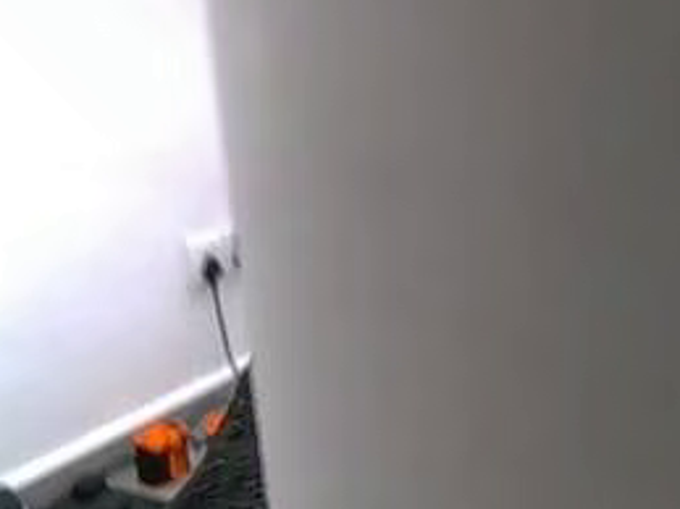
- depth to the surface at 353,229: 2.1 in
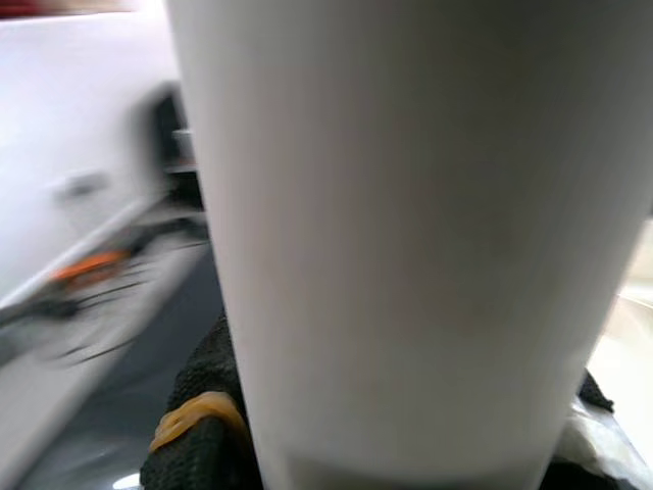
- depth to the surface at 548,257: 1.6 in
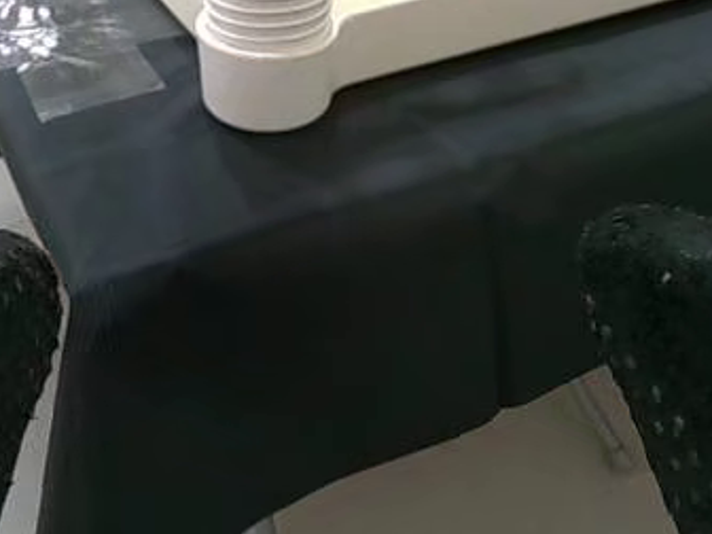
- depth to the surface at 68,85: 13.0 in
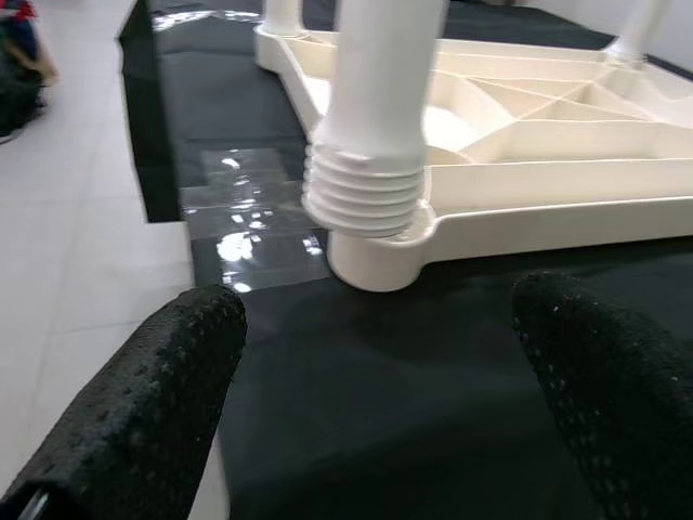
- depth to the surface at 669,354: 2.6 in
